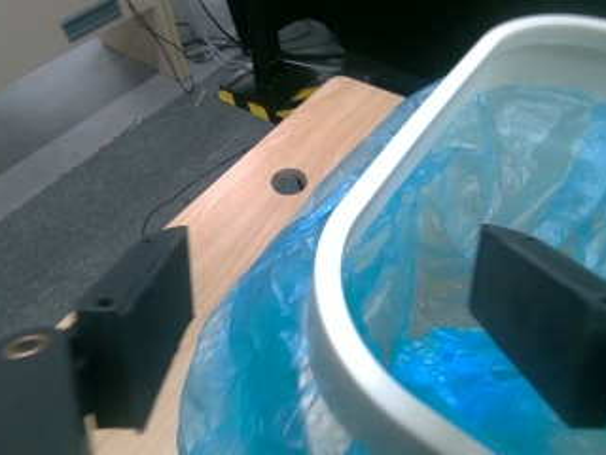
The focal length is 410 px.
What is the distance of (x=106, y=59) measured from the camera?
1.794 metres

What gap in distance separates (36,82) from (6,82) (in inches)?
23.81

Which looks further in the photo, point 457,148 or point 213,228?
point 213,228

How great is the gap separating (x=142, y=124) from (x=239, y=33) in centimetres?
49.3

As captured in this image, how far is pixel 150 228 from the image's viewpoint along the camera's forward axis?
4.110 feet

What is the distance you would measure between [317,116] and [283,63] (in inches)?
42.83

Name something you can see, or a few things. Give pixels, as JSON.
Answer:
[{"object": "bag skirt", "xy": [266, 380]}]

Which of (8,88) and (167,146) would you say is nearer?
(167,146)

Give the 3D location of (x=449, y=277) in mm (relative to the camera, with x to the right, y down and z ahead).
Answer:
(65, 22, 184)

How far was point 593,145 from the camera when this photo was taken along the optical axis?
178 mm

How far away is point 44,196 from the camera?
4.371 ft

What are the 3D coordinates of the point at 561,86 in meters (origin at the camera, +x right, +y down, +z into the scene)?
(0.115, -0.063, 0.185)

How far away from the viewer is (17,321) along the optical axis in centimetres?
107.7

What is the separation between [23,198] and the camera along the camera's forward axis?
133.0 cm

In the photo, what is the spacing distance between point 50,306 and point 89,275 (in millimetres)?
127

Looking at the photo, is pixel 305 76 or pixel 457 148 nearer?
pixel 457 148

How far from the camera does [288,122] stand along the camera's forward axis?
0.633 metres

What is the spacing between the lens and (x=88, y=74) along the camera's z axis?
1.729m
